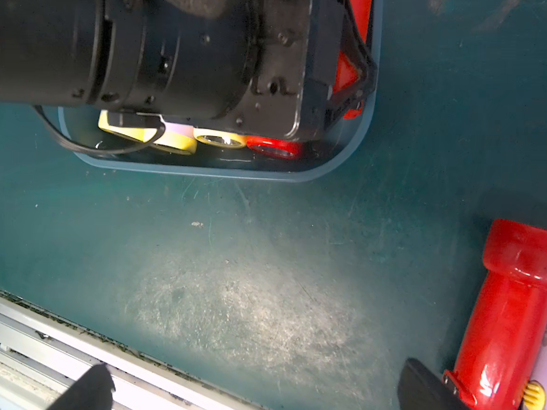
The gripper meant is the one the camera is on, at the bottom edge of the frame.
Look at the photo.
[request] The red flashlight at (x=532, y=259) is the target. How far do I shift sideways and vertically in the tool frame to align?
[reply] right: 174 mm, then down: 24 mm
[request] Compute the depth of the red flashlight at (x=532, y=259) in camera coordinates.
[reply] about 192 mm
